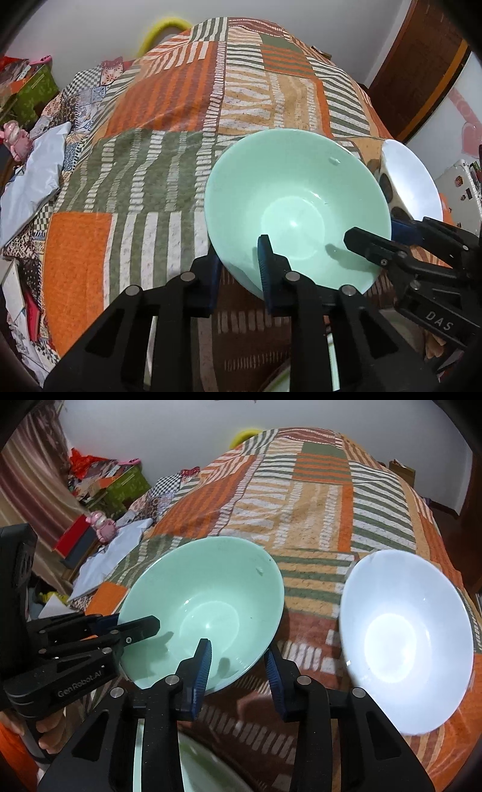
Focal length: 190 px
Q1. Depth reading at the pink toy at (100, 520)?
A1. 71.3 centimeters

Q2. Report the point-to-point distance between the spot at pixel (82, 616) and the pink toy at (100, 520).
A2. 91.0 centimeters

Q3. Depth to the spot at pixel (182, 694), please.
A3. 7.0 centimeters

Q4. What is the distance between the camera and the spot at pixel (138, 534)?
A4. 64.7 centimeters

Q5. The spot at pixel (292, 489) closer than 14 centimeters to the lens? Write 1 for yes and 0 for no.
A5. 0

Q6. What's the distance between the spot at pixel (250, 604) and the spot at pixel (229, 594)?
A6. 2.6 centimeters

Q7. What's the distance from my viewpoint to the spot at pixel (229, 594)?
A7. 17.6 centimeters

Q8. For my depth test, please say which of the spot at pixel (175, 463) and the spot at pixel (82, 616) is the farther object.
A8. the spot at pixel (175, 463)

